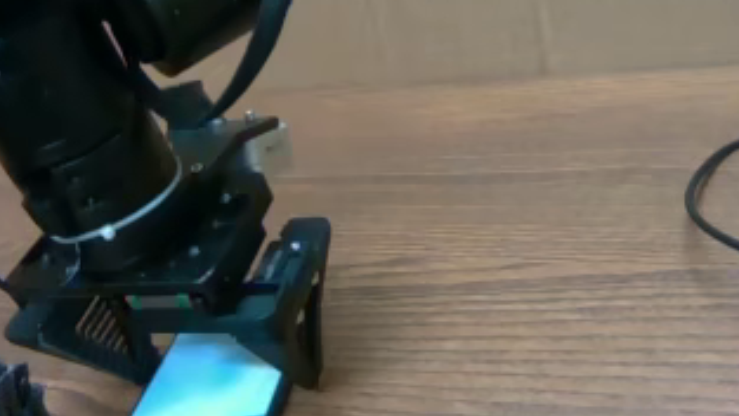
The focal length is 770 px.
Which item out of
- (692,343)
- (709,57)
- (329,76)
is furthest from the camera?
(329,76)

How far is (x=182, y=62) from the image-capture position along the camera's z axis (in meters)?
0.287

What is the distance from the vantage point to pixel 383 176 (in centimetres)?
55.1

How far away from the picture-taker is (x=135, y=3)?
0.888 ft

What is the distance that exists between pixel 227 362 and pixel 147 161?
0.138 meters

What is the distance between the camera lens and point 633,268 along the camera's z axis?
0.398 meters

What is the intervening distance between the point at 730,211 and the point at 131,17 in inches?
12.92

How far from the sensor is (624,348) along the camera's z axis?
1.153ft

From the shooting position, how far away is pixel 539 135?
1.785 feet

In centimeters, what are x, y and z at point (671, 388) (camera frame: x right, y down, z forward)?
(12.9, 7.6, 32.7)

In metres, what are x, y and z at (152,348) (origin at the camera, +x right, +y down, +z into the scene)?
(-0.110, 0.071, 0.409)

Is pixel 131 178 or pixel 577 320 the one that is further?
pixel 577 320

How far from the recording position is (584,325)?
371 mm

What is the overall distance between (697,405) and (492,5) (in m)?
0.395

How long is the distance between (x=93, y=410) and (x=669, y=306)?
293mm

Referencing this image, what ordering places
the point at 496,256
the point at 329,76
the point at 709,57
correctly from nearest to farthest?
the point at 496,256 < the point at 709,57 < the point at 329,76

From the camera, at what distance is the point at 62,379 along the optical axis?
0.439m

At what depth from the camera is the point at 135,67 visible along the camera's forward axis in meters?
0.293

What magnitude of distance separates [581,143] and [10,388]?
473 mm

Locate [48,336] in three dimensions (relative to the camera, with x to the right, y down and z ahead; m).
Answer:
(-0.141, 0.056, 0.354)

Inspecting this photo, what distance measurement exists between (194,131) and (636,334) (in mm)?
226

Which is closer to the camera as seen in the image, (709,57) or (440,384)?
(440,384)

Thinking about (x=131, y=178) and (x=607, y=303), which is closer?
(x=131, y=178)
